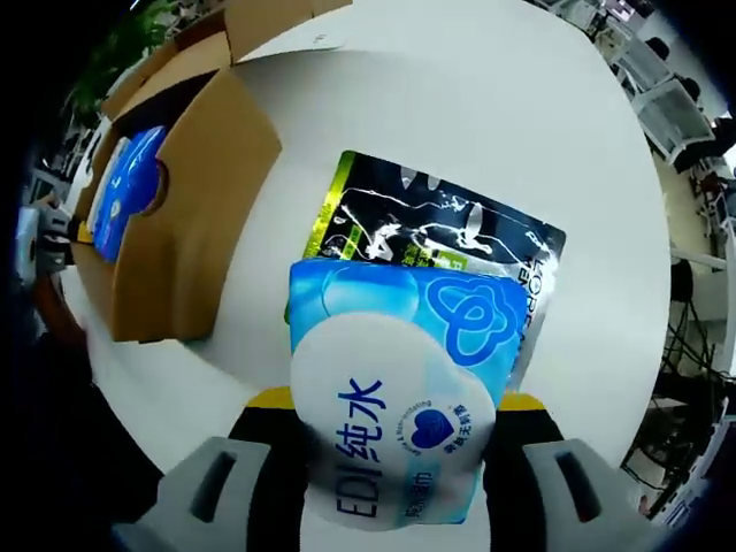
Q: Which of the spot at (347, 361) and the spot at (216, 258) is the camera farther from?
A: spot at (216, 258)
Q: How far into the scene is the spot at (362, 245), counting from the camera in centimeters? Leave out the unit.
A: 14
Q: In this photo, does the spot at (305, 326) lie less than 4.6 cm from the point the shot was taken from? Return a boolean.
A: False
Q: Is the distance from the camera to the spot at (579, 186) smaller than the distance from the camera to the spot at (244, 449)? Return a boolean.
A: False
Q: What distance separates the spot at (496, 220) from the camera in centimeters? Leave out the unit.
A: 14
